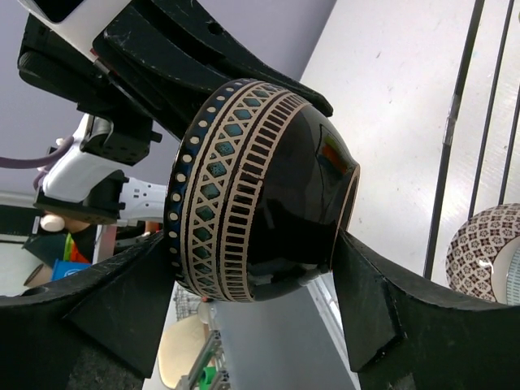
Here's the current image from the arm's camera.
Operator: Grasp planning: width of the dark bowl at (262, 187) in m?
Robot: 0.076 m
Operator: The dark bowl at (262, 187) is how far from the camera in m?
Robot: The depth is 0.114 m.
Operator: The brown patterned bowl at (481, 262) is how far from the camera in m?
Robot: That's 0.245 m.
